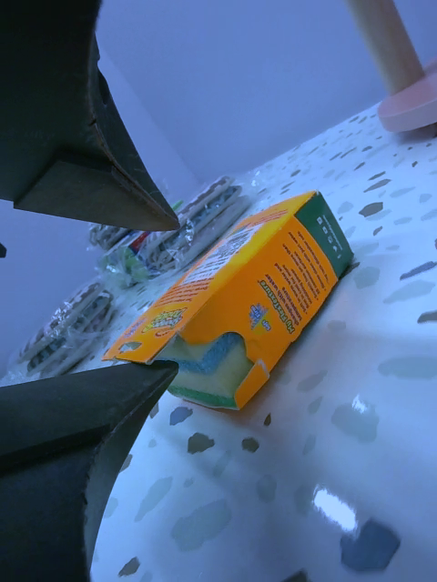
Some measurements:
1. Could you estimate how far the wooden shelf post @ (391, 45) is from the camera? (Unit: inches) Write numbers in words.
Twelve inches.
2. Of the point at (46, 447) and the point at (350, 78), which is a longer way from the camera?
The point at (350, 78).
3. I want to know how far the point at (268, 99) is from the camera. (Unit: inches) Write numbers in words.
Twenty-five inches.
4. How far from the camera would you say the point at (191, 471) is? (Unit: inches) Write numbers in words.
Six inches.
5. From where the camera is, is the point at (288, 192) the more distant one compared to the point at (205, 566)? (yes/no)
Yes.
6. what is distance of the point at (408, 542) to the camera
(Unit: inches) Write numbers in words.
Three inches.
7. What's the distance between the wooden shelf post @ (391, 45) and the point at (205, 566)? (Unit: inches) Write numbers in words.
Fifteen inches.
